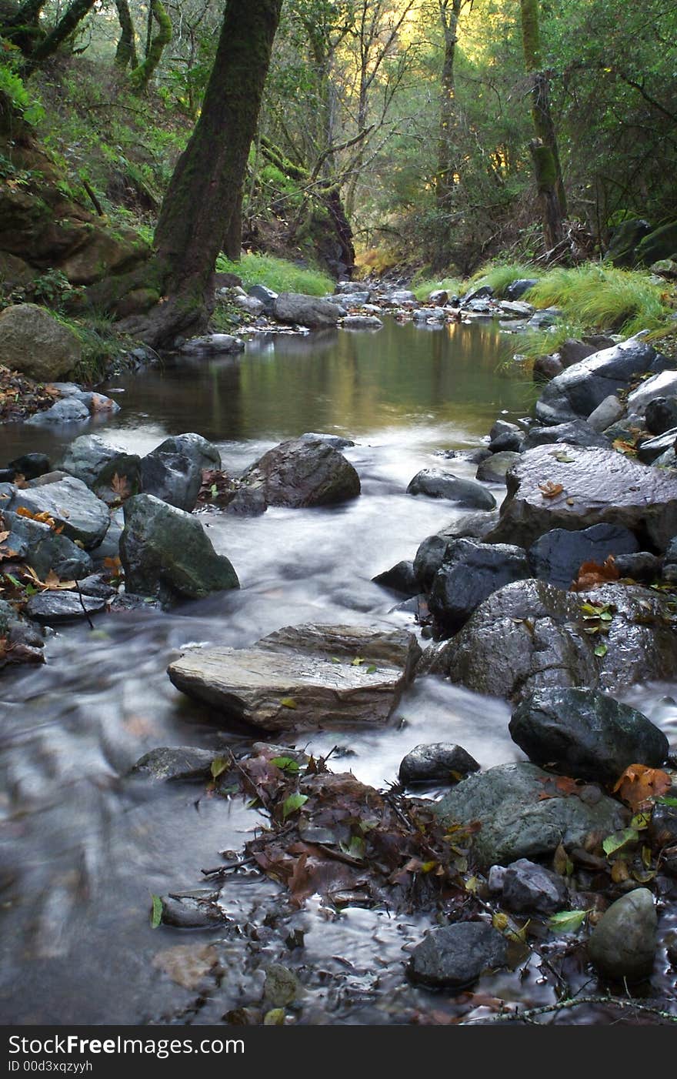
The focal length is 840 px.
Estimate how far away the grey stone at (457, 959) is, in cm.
201.0
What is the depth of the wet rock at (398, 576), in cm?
464.1
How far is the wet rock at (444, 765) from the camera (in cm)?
280.5
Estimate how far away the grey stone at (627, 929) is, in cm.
197.0
